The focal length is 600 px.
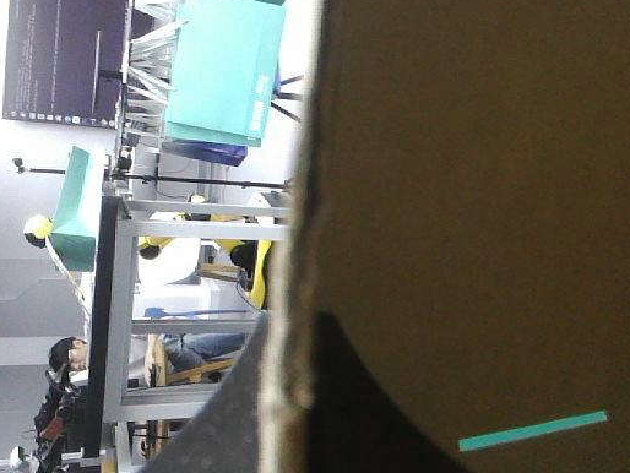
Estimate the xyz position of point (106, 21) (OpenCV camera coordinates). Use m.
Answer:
(-1.700, -1.753, 4.808)

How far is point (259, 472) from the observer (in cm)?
6.8

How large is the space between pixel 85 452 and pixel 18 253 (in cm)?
368.6

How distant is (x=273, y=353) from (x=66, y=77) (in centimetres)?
529.5

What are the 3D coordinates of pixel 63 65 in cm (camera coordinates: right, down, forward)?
(-203.8, -138.6, 479.5)

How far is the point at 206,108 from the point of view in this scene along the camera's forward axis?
6.582ft

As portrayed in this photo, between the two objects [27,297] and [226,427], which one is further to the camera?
[27,297]

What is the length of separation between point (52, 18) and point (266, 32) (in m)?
3.454

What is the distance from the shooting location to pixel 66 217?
191.5 cm

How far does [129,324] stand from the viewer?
6.166 ft

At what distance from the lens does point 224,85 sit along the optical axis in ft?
6.601

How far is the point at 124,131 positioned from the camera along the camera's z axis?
2414 mm

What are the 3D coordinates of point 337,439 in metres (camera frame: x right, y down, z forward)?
(0.003, 0.025, 0.076)

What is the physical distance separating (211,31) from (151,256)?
176.1cm

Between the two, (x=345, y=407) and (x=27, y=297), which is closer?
(x=345, y=407)

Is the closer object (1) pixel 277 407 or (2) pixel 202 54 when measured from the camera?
(1) pixel 277 407

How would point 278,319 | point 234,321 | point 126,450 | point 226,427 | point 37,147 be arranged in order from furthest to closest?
point 37,147 > point 234,321 > point 126,450 > point 278,319 > point 226,427

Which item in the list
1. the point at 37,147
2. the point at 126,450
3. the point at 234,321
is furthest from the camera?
the point at 37,147

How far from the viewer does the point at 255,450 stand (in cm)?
7.3

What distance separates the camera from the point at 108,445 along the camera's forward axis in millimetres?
1895

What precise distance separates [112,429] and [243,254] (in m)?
1.912

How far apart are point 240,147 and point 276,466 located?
2.550 meters

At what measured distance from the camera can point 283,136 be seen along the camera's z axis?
3493mm
